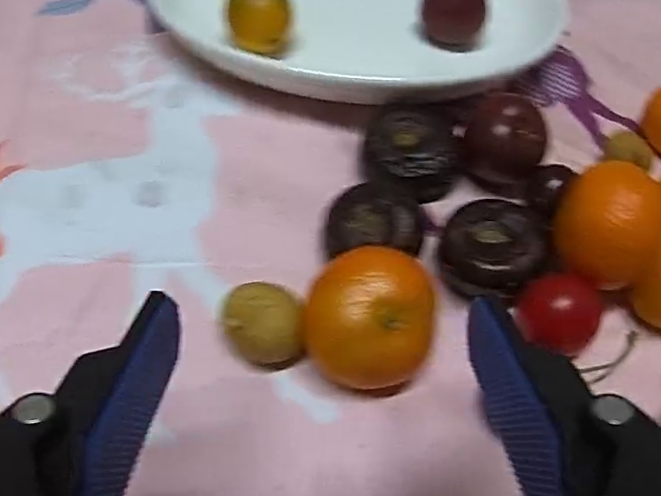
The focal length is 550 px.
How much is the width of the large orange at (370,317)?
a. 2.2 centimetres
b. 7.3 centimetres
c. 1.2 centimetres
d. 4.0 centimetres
d
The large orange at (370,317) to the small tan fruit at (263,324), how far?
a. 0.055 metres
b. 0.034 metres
b
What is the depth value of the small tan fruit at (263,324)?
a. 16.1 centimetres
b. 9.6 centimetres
a
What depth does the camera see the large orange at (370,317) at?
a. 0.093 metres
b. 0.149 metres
b
